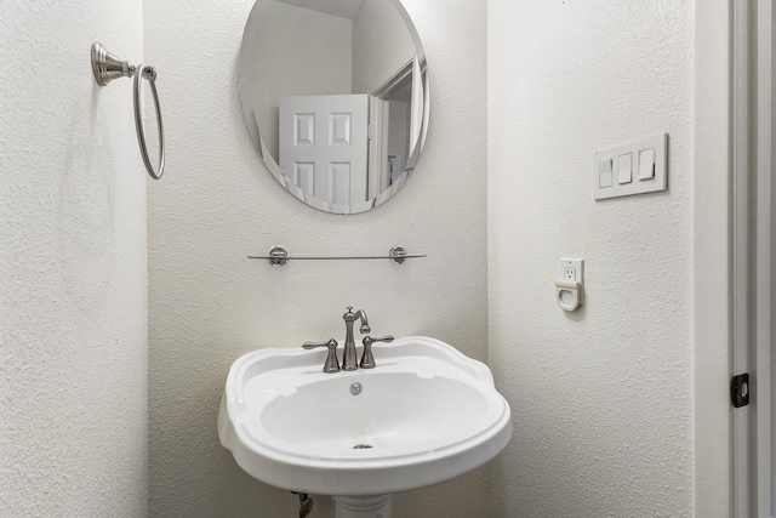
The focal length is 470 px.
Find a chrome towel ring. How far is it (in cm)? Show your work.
Pixel: (129, 70)
Endpoints: (96, 41), (164, 170)
Span in pixels = sqrt((164 - 96)**2 + (170 - 41)**2) = 146 px
Real span ~ 22.8 cm
Depth = focal length * real span / span in pixels = 470 * 22.8 / 146 = 73.4 cm
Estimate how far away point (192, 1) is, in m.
1.05
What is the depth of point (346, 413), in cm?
103.3
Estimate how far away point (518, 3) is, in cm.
117.1
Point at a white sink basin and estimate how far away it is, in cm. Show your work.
Pixel: (383, 419)
Endpoints: (218, 421), (509, 416)
Span in pixels = sqrt((509 - 218)**2 + (421 - 416)**2) = 291 px
Real span ~ 60.2 cm
Depth = focal length * real span / span in pixels = 470 * 60.2 / 291 = 97.2 cm
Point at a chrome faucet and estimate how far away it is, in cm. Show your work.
Pixel: (349, 339)
Endpoints: (348, 369), (357, 311)
Span in pixels = sqrt((357 - 348)**2 + (369 - 311)**2) = 59 px
Real span ~ 13.5 cm
Depth = focal length * real span / span in pixels = 470 * 13.5 / 59 = 107.5 cm
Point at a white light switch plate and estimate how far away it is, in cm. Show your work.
Pixel: (637, 172)
Endpoints: (593, 185), (667, 154)
Span in pixels = sqrt((667 - 593)**2 + (185 - 154)**2) = 80 px
Real span ~ 14.1 cm
Depth = focal length * real span / span in pixels = 470 * 14.1 / 80 = 82.8 cm
